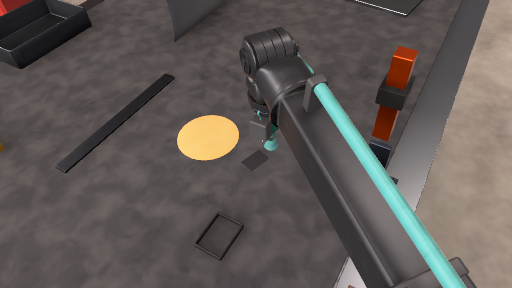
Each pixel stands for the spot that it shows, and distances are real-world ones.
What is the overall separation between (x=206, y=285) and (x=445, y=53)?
35.67 inches

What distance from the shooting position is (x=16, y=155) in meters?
0.851

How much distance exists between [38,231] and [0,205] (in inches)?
4.83

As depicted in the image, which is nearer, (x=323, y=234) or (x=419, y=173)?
(x=323, y=234)

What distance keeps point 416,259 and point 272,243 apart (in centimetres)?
36.3

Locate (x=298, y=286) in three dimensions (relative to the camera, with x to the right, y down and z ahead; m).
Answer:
(0.071, 0.239, 0.617)

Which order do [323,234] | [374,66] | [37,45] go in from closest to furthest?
[323,234]
[374,66]
[37,45]

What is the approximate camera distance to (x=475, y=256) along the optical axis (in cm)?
151.9

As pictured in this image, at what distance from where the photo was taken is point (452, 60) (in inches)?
40.44

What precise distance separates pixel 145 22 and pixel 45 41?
30.9cm

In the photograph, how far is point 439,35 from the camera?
1099 millimetres

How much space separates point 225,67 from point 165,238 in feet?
1.758

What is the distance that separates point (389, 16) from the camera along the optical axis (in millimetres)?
1186

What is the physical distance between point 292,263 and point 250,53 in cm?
37.0

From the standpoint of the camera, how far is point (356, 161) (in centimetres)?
39.4

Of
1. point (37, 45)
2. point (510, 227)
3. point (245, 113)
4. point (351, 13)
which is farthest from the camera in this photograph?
point (510, 227)

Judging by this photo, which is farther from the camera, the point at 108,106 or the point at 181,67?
the point at 181,67

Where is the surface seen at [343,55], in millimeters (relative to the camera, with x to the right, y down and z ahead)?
(251, -254, 1054)

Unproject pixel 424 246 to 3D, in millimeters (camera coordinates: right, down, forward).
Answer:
(137, 83, 299)

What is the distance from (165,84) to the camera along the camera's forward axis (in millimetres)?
995

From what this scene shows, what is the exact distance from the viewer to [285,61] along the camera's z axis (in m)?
0.477

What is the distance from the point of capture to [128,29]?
121.1 cm
